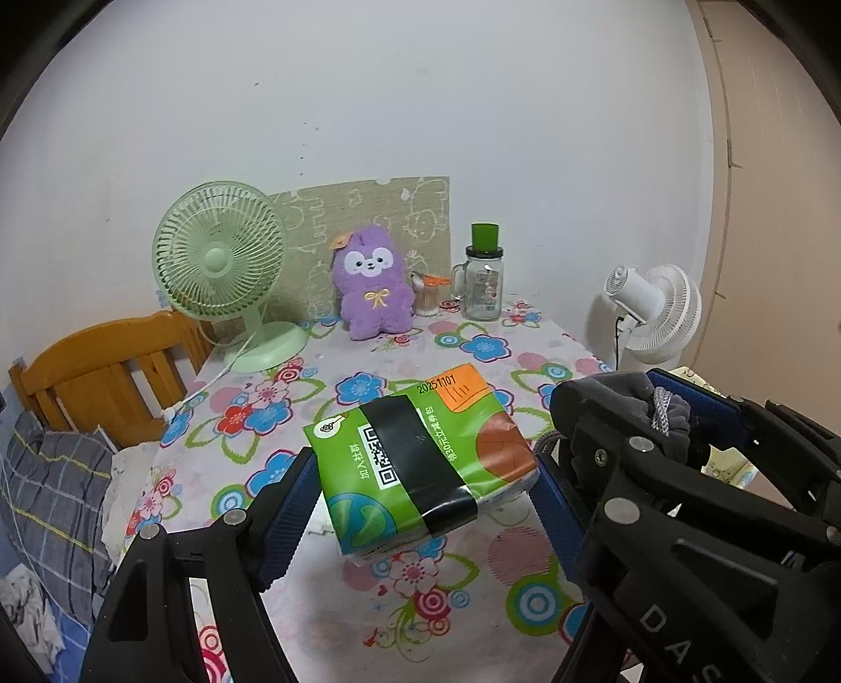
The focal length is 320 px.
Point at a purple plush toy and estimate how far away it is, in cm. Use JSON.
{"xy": [378, 300], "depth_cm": 56.1}
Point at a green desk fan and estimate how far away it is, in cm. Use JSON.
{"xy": [220, 242], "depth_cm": 35.5}
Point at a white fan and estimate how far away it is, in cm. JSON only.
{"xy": [661, 300], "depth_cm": 66.1}
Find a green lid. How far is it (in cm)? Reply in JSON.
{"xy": [483, 233], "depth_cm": 54.7}
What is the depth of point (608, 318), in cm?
90.0
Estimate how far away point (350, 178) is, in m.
0.553
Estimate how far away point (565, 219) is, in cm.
70.1
